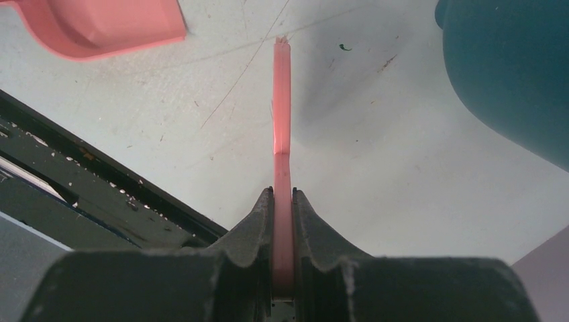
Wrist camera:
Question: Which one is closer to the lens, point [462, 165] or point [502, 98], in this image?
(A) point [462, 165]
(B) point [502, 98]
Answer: B

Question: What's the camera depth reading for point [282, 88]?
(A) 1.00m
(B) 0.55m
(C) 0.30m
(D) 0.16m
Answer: D

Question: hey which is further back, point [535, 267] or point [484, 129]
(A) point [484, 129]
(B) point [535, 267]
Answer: B

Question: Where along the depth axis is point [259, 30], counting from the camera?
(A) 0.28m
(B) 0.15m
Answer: A

